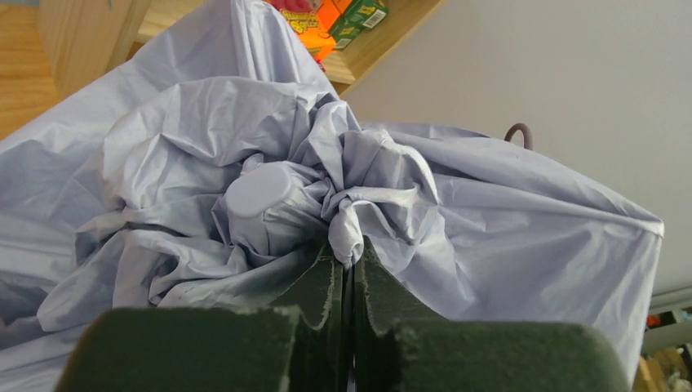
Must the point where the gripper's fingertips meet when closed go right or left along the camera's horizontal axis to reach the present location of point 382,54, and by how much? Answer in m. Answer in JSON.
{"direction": "right", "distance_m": 0.053}

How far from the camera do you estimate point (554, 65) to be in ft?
2.02

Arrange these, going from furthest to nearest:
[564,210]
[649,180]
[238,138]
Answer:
[649,180], [564,210], [238,138]

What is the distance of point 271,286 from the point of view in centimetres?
12.7

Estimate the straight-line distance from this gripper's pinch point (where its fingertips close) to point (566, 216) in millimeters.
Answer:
114

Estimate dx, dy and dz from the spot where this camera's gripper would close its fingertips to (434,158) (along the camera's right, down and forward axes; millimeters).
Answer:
(44, -38, 32)

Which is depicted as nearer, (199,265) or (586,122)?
(199,265)

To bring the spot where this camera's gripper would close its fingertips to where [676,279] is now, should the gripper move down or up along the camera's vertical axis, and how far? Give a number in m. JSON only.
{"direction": "down", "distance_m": 0.131}

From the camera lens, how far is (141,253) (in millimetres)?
127

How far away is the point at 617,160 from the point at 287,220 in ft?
2.32

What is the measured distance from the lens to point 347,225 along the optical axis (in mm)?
111

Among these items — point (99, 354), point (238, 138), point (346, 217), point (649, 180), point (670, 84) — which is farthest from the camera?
point (649, 180)

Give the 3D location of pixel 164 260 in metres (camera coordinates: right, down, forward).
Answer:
(-0.068, 0.022, 0.128)

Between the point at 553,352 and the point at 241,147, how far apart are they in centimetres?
12.3

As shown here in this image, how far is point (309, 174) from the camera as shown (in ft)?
0.41

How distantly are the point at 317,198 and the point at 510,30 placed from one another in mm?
660

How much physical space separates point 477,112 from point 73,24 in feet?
2.14

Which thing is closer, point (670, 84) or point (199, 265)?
point (199, 265)

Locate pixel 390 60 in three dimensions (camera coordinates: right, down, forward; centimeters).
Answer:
(8.2, -29.9, 75.5)

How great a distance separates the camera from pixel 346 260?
10.9 centimetres

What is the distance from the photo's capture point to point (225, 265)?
126mm

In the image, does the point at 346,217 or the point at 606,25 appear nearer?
the point at 346,217

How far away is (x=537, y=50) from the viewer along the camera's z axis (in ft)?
2.04

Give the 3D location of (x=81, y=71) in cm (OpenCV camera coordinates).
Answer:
(-32.6, -15.4, 41.9)

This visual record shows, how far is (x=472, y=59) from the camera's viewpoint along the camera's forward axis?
677 mm

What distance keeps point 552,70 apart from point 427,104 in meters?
0.24

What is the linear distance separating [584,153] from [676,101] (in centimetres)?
14.6
